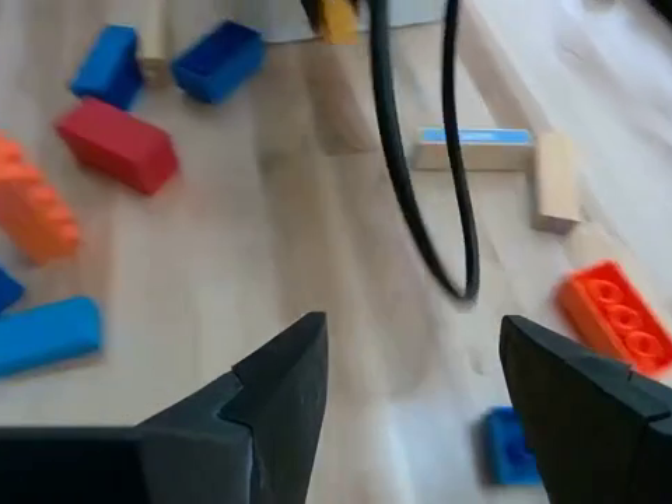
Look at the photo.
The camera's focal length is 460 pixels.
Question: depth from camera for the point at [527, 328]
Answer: The point at [527, 328] sits about 0.091 metres away.

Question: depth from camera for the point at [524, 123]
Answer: The point at [524, 123] sits about 0.328 metres away.

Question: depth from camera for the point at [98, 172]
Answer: The point at [98, 172] sits about 0.294 metres away.

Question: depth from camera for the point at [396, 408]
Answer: The point at [396, 408] sits about 0.220 metres away.

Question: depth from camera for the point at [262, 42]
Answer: The point at [262, 42] sits about 0.344 metres away.

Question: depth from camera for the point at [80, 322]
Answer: The point at [80, 322] sits about 0.227 metres away.

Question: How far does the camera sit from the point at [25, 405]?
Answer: I'd say 0.221 metres.

